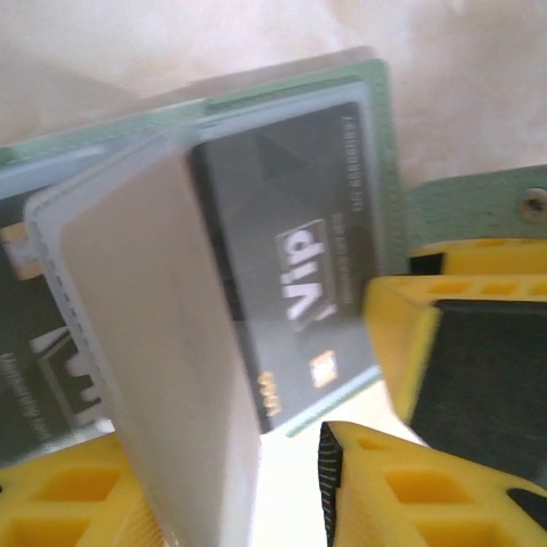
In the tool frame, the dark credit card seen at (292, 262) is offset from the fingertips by zero inches to the right, one inch up and two inches forward.
